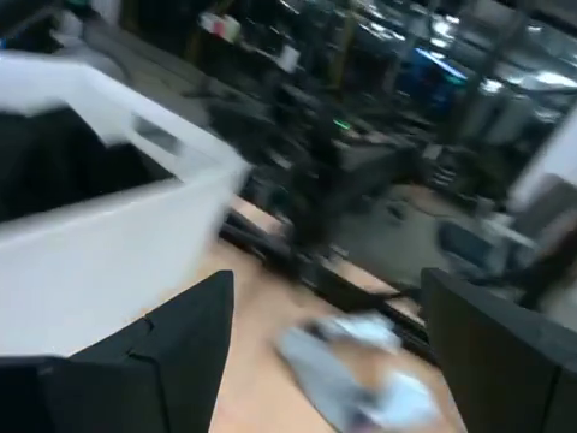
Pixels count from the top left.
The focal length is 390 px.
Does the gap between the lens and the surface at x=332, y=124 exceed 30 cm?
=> yes
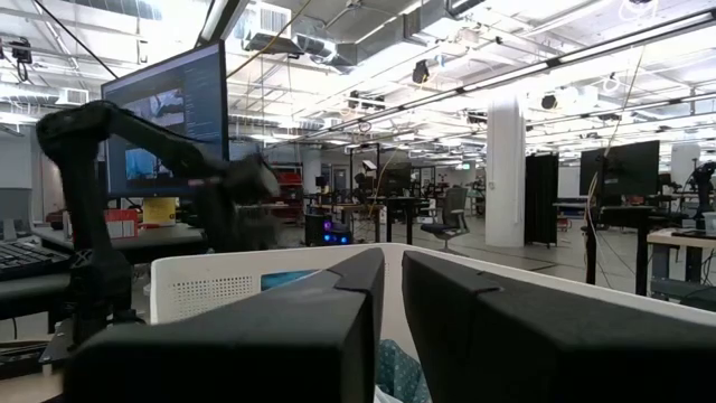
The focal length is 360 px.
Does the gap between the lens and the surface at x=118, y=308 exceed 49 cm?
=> yes
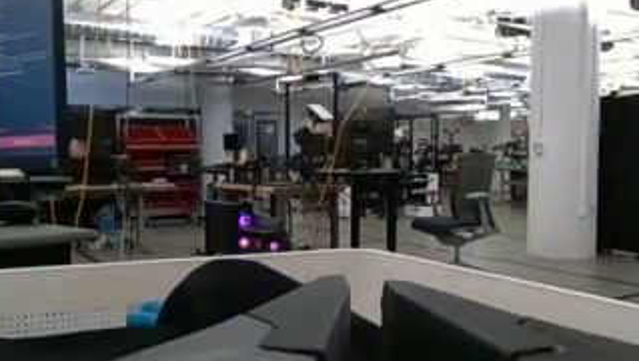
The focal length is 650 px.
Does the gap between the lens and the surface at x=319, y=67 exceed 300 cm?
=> yes
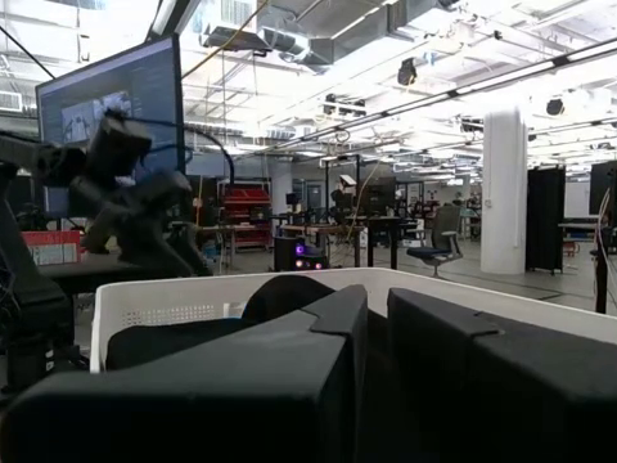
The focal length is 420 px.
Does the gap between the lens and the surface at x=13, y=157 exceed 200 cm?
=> no
